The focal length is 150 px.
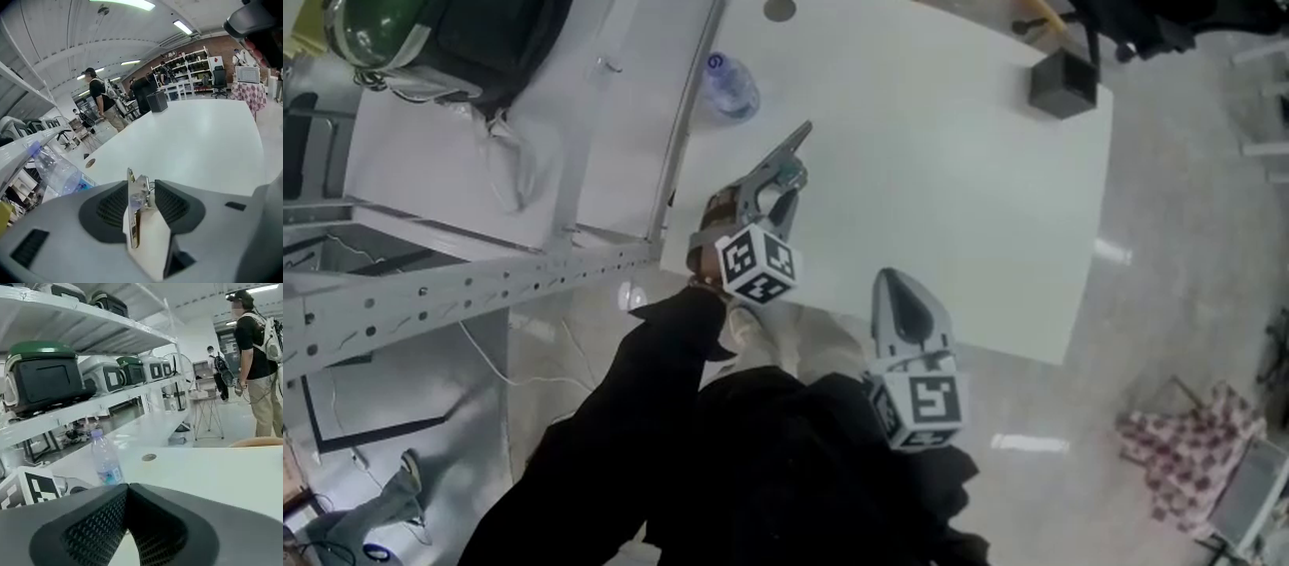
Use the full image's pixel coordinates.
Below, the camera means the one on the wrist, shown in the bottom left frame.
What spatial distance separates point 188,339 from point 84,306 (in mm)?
4598

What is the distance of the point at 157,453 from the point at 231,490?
0.34 metres

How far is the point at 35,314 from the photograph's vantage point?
447 millimetres

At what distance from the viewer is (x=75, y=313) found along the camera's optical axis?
1.650 feet

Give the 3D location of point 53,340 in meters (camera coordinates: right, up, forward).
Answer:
(-0.525, 0.499, 0.766)

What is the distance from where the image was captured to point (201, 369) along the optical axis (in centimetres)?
437.1

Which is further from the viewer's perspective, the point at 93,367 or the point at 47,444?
the point at 47,444

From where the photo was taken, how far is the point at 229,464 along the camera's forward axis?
0.46 meters

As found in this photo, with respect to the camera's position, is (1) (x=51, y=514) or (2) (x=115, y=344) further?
(2) (x=115, y=344)

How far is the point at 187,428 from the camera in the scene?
217.8cm

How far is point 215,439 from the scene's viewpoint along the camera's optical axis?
2.16 m

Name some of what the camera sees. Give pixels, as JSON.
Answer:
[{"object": "standing person", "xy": [258, 361]}]

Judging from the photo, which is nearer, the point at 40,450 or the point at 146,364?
the point at 146,364

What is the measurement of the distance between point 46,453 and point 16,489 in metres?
2.41

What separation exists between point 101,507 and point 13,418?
0.47m

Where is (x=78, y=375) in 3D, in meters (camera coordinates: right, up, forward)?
(-0.259, 0.201, 0.588)

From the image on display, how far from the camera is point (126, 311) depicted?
0.91 meters

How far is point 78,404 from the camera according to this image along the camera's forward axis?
0.52 metres
